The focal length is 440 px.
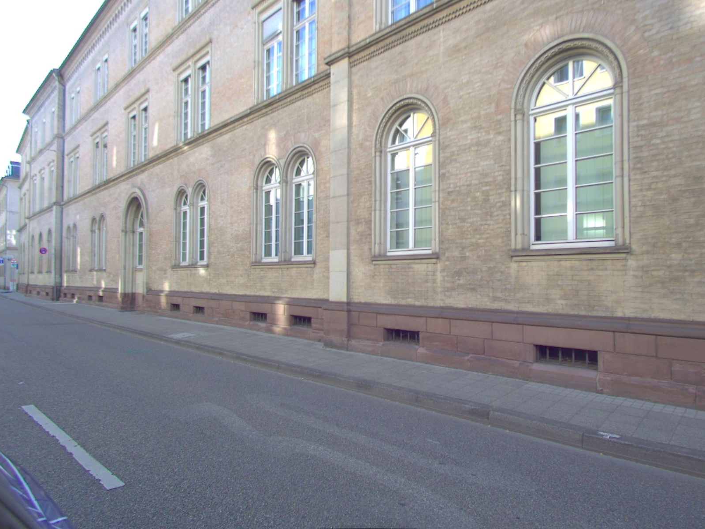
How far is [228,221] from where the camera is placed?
13191mm

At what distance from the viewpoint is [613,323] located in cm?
536

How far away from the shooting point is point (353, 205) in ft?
29.0

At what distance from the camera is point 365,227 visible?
8562 mm

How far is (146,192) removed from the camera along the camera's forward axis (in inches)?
710

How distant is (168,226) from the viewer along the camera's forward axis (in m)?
16.3

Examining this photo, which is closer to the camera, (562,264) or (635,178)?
(635,178)

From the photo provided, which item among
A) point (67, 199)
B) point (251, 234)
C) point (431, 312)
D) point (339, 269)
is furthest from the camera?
point (67, 199)

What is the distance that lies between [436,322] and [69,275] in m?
26.5

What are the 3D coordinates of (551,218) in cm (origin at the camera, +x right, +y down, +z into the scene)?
(308, -68, 665)

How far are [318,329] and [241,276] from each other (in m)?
3.75

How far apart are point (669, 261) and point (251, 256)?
969 centimetres

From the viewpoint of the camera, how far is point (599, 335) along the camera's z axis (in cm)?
545

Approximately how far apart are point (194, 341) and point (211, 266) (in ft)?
12.6

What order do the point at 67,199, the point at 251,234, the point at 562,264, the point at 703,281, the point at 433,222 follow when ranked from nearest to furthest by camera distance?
the point at 703,281 < the point at 562,264 < the point at 433,222 < the point at 251,234 < the point at 67,199

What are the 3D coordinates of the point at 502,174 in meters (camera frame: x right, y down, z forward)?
(2.26, -1.31, 6.51)

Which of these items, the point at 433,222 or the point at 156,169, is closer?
the point at 433,222

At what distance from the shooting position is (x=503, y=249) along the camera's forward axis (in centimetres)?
648

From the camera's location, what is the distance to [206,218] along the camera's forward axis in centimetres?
1472

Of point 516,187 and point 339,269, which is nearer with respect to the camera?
point 516,187

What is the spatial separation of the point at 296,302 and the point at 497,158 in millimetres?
5824

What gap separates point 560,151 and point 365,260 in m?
3.88

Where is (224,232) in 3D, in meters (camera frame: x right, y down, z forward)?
(-3.78, -0.94, 13.28)
